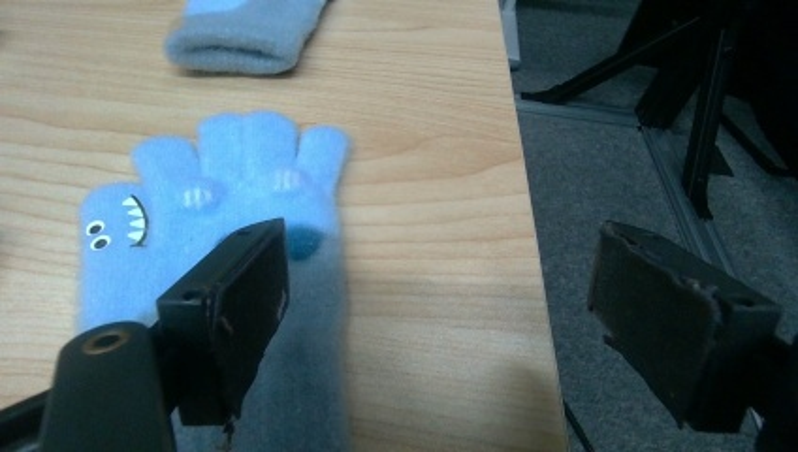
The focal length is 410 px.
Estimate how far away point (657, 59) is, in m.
1.145
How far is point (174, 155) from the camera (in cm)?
14.7
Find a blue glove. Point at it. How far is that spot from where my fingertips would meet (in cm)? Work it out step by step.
Where the fingertips would meet: pixel (430, 249), depth ≈ 11.2 cm
Blue glove: pixel (241, 36), depth ≈ 17.9 cm
Forward = object depth − fingertip depth = 17.9 − 11.2 = 6.7 cm
Right of the fingertips ≈ -7.8 cm
Down from the fingertips ≈ -9.0 cm
Distance = √(forward² + right² + down²) = √(6.7² + (-7.8)² + (-9.0)²) = 13.7 cm
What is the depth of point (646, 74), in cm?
141.9
